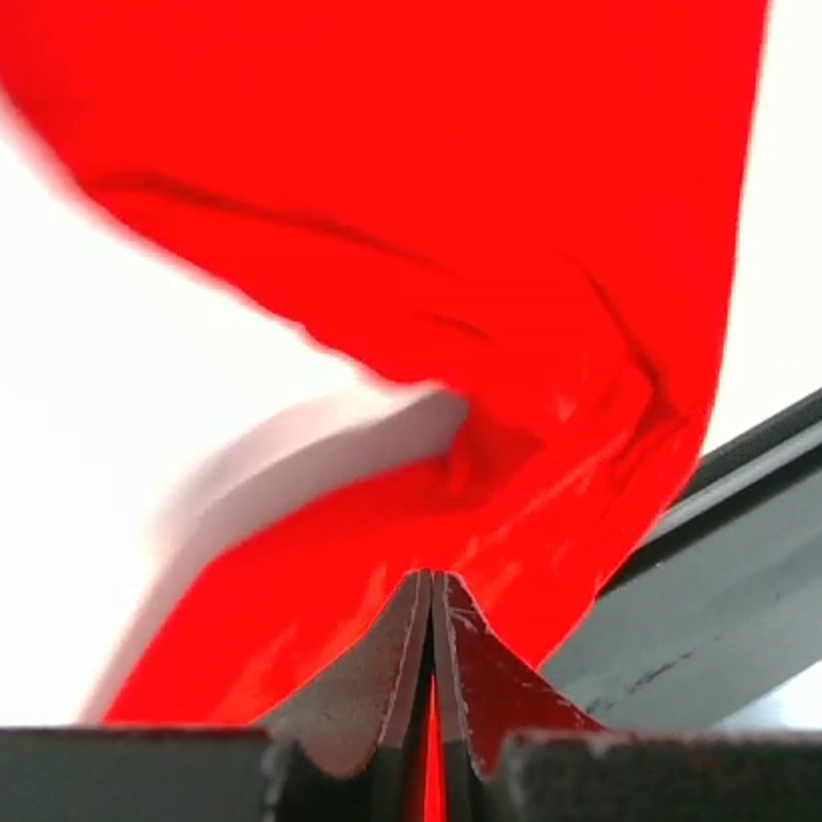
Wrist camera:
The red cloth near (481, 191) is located 0.10 meters from the end effector's fingertips.
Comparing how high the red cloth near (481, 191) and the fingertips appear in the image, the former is higher.
